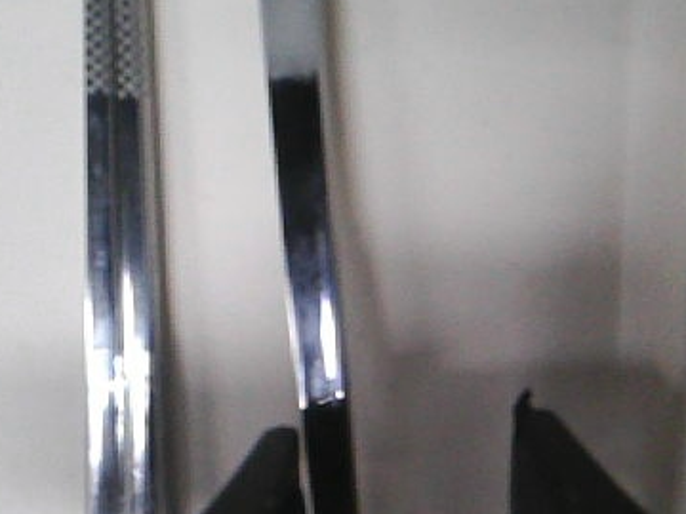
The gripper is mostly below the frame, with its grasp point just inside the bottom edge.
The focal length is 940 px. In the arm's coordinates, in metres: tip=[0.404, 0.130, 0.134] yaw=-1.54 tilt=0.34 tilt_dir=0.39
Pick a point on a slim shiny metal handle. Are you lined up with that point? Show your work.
Slim shiny metal handle: at (121, 149)
Going straight down, the gripper lands at: (430, 451)
Gap right in the image ≈ -0.043 m
Gap up in the image ≈ 0.044 m
Image right, in the arm's axes = (cos(yaw), sin(yaw)) = (cos(-1.54), sin(-1.54)) = (0.031, -1.000)
Image up, in the arm's axes = (-sin(yaw), cos(yaw)) = (1.000, 0.031)
Move = gap right × image right + gap up × image up = -0.043 × (0.031, -1.000) + 0.044 × (1.000, 0.031) = (0.043, 0.044) m
Target = tip + move = (0.404, 0.130) + (0.043, 0.044) = (0.447, 0.174) m
Length of the move = √(0.043² + 0.044²) = 0.062 m
Lined up (within 0.02 m)? 0.062 ≥ 0.02, so no
